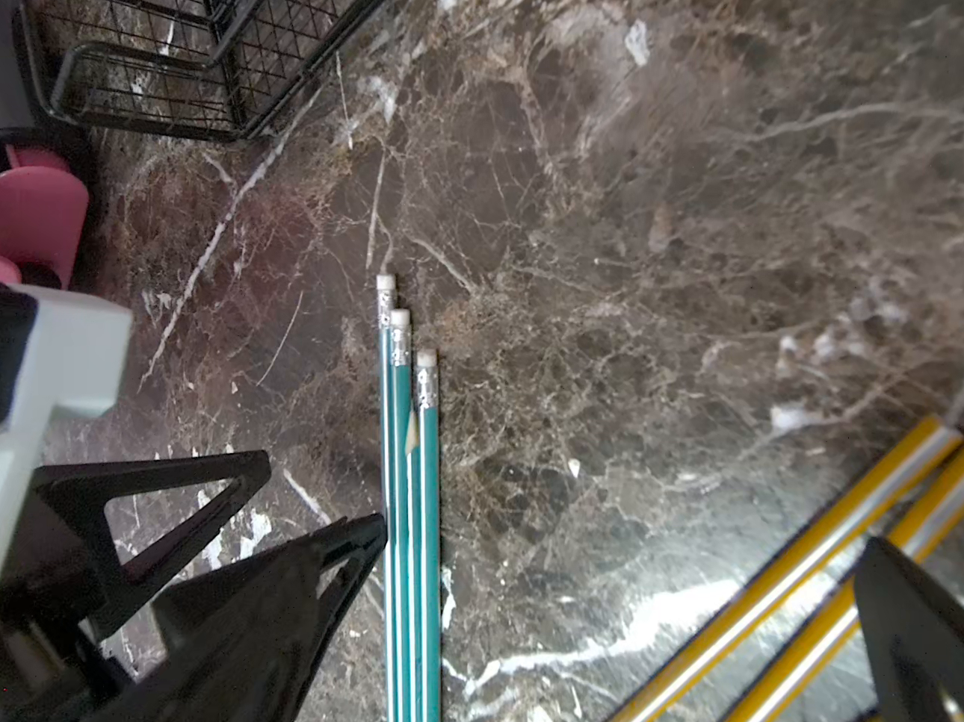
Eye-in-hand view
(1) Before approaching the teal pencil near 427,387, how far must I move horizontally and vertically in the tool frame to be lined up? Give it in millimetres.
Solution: left: 55 mm / down: 27 mm
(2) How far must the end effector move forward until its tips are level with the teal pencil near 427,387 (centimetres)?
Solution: approximately 9.4 cm
